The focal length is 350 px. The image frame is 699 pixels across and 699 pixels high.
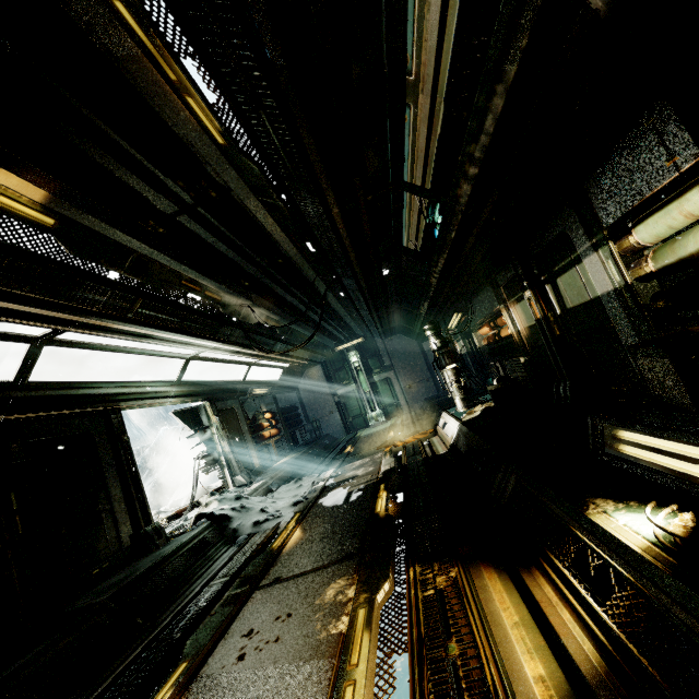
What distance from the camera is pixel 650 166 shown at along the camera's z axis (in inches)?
119

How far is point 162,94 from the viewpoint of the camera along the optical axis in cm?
297

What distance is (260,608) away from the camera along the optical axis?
3721mm

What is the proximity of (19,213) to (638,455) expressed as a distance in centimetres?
593

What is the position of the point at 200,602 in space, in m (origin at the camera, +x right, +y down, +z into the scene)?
(-1.88, 3.18, 4.40)

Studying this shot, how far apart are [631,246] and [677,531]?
9.45ft

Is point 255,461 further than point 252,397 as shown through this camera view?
No

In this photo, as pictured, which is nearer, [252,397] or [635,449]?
[635,449]

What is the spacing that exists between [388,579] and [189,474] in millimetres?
21331

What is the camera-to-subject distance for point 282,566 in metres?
4.62

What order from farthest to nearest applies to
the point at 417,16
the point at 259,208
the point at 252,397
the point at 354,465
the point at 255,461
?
the point at 252,397 → the point at 255,461 → the point at 354,465 → the point at 259,208 → the point at 417,16

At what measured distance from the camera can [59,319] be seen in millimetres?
4629

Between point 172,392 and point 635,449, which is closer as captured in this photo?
point 635,449

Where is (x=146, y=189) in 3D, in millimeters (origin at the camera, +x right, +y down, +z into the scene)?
(-2457, -1940, 4238)

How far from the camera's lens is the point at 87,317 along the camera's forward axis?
4848 millimetres

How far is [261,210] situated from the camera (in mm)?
5023

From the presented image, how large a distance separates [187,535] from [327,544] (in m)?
3.22

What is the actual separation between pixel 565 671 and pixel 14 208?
5.61m

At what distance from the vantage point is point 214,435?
33.3 feet

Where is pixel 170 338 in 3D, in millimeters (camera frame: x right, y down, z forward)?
(-3477, -223, 6805)

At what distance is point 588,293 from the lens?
457 cm

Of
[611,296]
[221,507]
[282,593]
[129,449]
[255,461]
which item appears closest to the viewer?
[282,593]

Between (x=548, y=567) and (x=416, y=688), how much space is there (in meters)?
1.24
